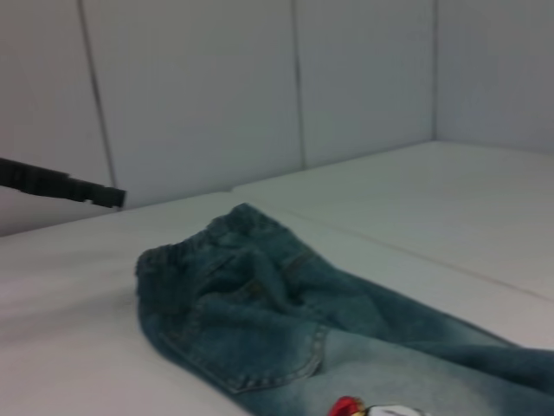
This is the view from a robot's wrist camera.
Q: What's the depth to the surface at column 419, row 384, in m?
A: approximately 0.350m
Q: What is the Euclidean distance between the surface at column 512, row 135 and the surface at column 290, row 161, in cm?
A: approximately 47.0cm
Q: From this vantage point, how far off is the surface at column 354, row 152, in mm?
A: approximately 1148mm
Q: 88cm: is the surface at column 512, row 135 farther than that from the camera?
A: yes
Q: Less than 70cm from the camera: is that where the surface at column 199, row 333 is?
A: yes
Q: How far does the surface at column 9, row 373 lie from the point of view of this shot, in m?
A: approximately 0.428m
